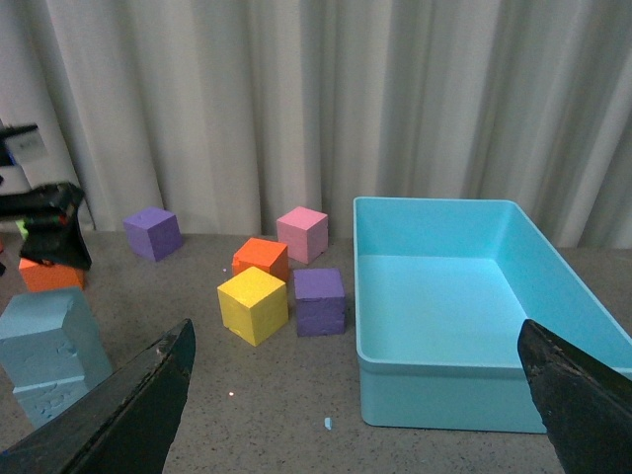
if the hand moves 40 cm straight ahead, does it still fall short of the block located at (253, 298)
Format: JSON
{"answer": false}
State the lateral offset of the block located at (253, 298) with respect to the gripper tips. Report lengths in centimetres. Format: JSON Use signs: + is right.
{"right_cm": -8.1}
